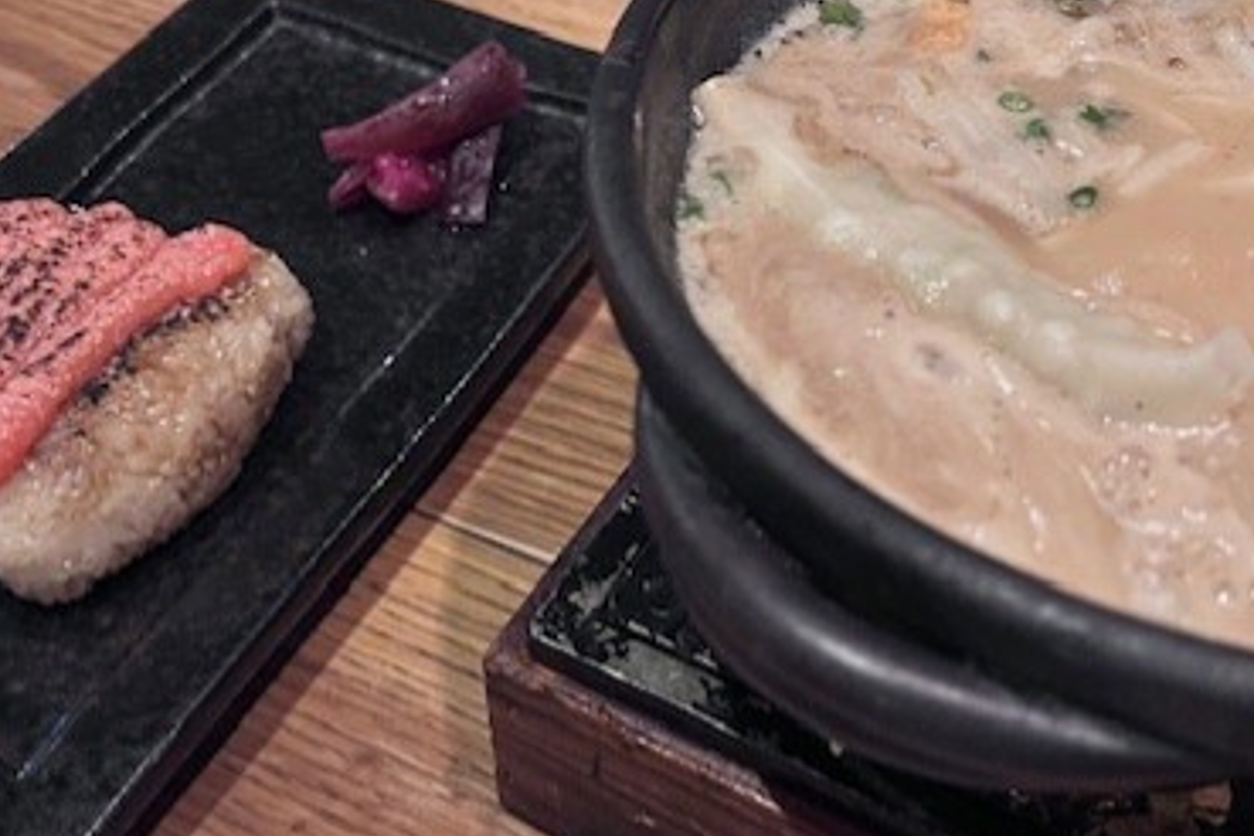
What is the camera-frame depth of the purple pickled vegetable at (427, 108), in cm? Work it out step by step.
Opposite edges: (331, 162), (517, 59)
Real size across the view ≈ 4.5 cm
Size in pixels = √((517 − 331)² + (162 − 59)²) = 213 px
Focal length ≈ 1850 px
Depth = focal length × real size / size in pixels = 1850 × 4.5 / 213 = 39.1 cm
